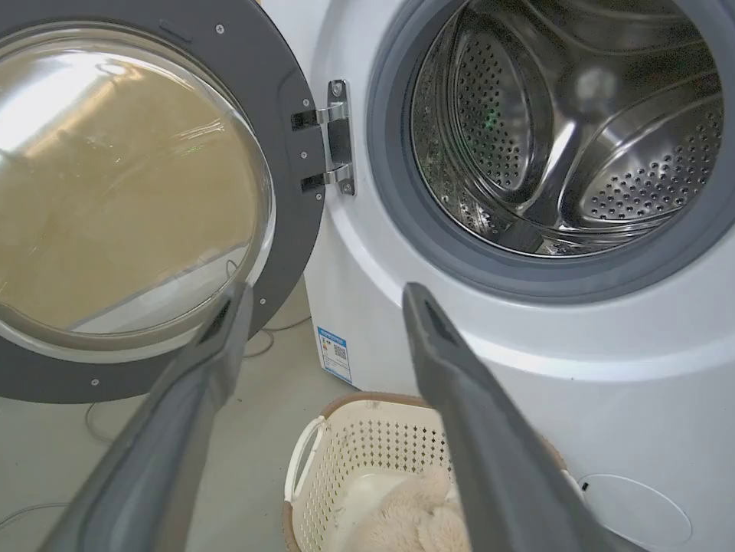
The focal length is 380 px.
Range to the point at (111, 252)?
A. 34.1 cm
B. 15.0 cm
C. 22.6 cm
A. 34.1 cm
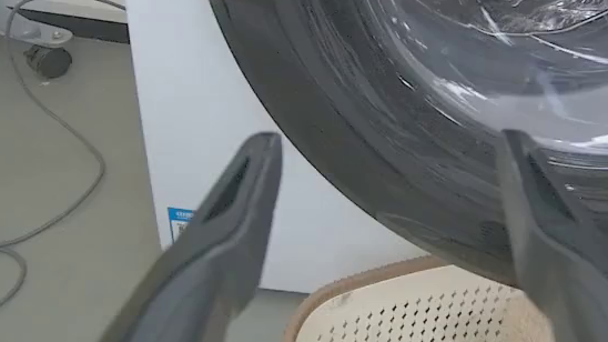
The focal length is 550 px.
Range to the point at (361, 253)?
A. 17.8 cm
B. 26.3 cm
C. 39.1 cm
D. 57.9 cm
D. 57.9 cm
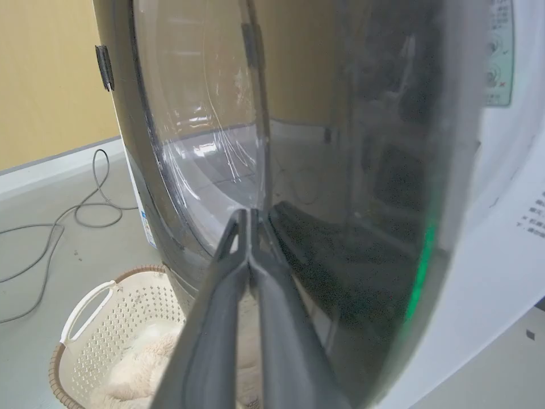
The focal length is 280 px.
Range to the point at (507, 375)?
A. 8.8 cm
B. 30.7 cm
C. 16.4 cm
D. 57.4 cm
D. 57.4 cm
